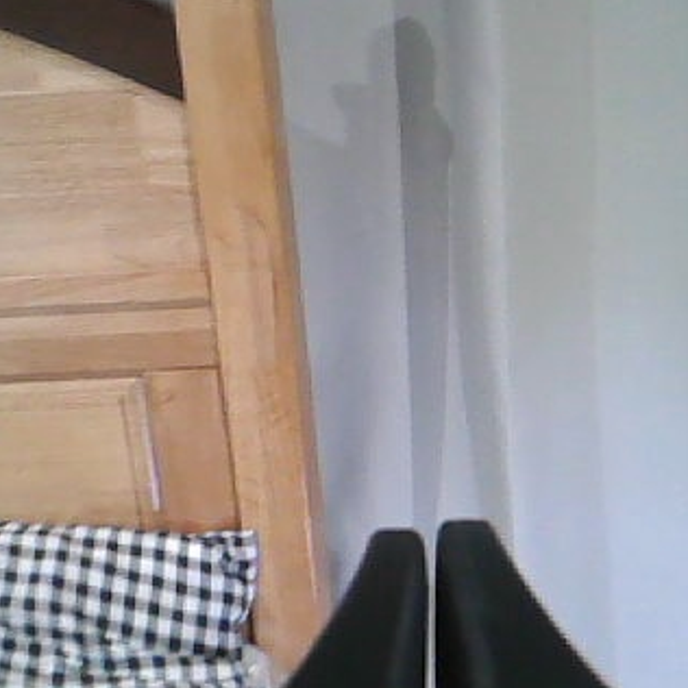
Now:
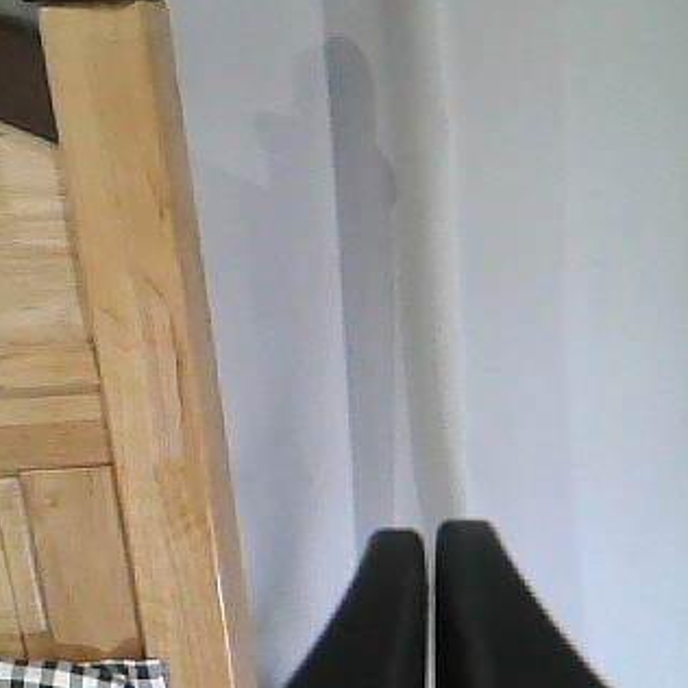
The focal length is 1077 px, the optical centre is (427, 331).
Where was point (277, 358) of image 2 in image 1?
[348, 290]
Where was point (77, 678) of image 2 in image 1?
[185, 545]
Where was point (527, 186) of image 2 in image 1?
[563, 145]
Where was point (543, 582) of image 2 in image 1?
[570, 484]
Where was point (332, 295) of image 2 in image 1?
[395, 237]
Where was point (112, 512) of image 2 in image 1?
[216, 407]
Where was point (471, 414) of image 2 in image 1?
[512, 336]
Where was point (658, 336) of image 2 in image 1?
[672, 274]
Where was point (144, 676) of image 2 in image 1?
[239, 544]
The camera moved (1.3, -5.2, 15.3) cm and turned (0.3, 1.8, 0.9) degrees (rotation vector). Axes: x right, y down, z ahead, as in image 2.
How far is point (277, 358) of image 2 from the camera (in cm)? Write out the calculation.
Same point in image 1: (348, 290)
Lens distortion: small
Corrected for the turn = (348, 290) rotated by (-0.3, -1.8, -0.9) degrees = (313, 297)
Disparity in y = 297 − 358 = -61 px
Pixels from centre = 297 − 331 = -34 px
Depth = (focal length × move down − pixels from centre × move ahead) ÷ disparity = (1077 × (-5.2) − (-34) × 15.3) ÷ (-61) = (-5600.4 − (-520.2)) ÷ (-61) = -5080.2 ÷ (-61) = 83.3 cm
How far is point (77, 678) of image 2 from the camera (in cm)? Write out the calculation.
Same point in image 1: (185, 545)
Lens distortion: small
Corrected for the turn = (185, 545) rotated by (-0.3, -1.8, -0.9) degrees = (152, 557)
Disparity in y = 557 − 678 = -121 px
Pixels from centre = 557 − 331 = 226 px
Depth = (focal length × move down − pixels from centre × move ahead) ÷ disparity = (1077 × (-5.2) − 226 × 15.3) ÷ (-121) = (-5600.4 − 3457.8) ÷ (-121) = -9058.2 ÷ (-121) = 74.9 cm
